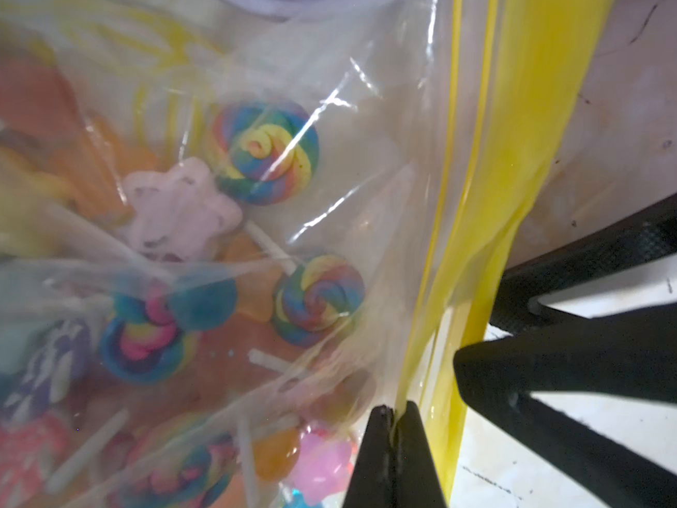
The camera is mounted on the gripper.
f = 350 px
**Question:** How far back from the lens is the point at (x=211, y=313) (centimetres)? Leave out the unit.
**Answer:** 9.4

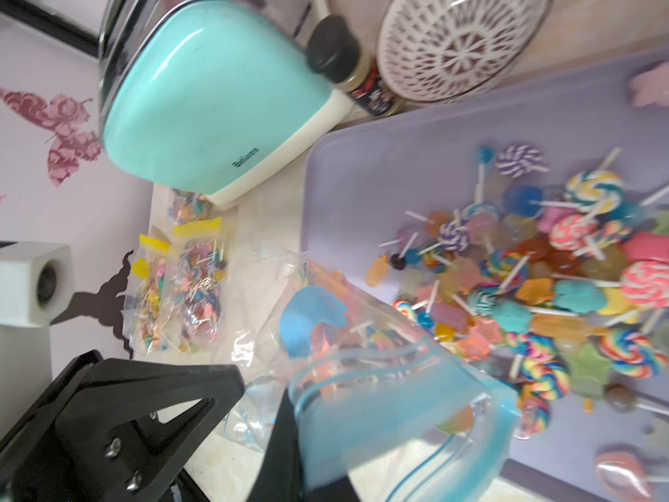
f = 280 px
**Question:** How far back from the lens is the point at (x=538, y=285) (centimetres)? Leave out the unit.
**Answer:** 21.6

